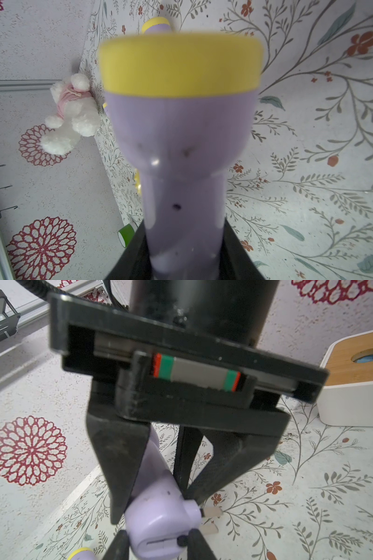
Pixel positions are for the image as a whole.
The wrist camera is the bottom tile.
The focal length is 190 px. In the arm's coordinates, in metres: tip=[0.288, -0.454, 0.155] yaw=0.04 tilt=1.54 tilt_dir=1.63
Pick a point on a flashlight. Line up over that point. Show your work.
Flashlight: pixel (158, 521)
Going straight down, the gripper lands at: (162, 538)
Error right in the image ≈ 0.006 m, ignoring height (the point only appears left of the landing spot because of the viewpoint)
Error up in the image ≈ 0.000 m
Image right, in the arm's axes = (cos(yaw), sin(yaw)) = (cos(0.04), sin(0.04)) = (0.999, 0.040)
Image up, in the arm's axes = (-sin(yaw), cos(yaw)) = (-0.040, 0.999)
Move = error right × image right + error up × image up = 0.006 × (0.999, 0.040) + 0.000 × (-0.040, 0.999) = (0.006, 0.000) m
Goal = tip + move = (0.288, -0.454) + (0.006, 0.000) = (0.294, -0.454) m
Length of the move = √(0.006² + 0.000²) = 0.006 m
Already lined up (within 0.02 m)? 0.006 < 0.02, so yes
